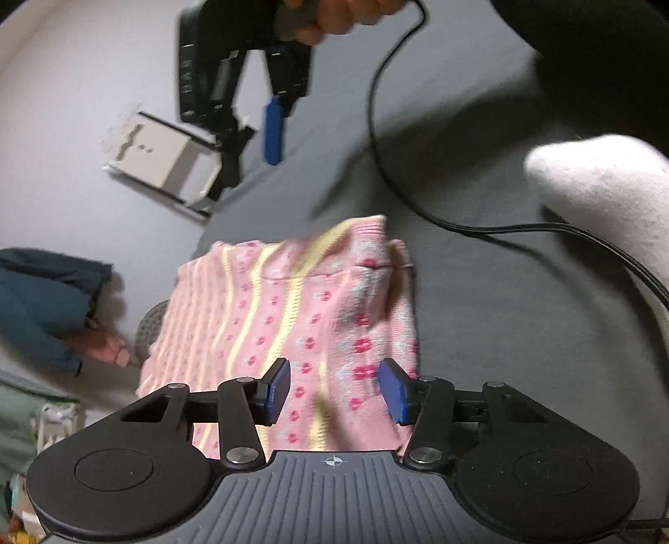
The photo places point (118,198) at a depth of 125.7 cm.
The photo places point (291,22) at a depth of 14.4 cm.
The photo places point (122,163) at a depth of 118.7 cm.
The photo places point (475,305) at a depth of 16.5 cm.
The photo places point (404,124) at a depth of 28.1 cm.
The photo places point (224,71) at a depth of 15.1 cm.
Along the camera's viewing axis, point (181,159) is 139.6 cm out.
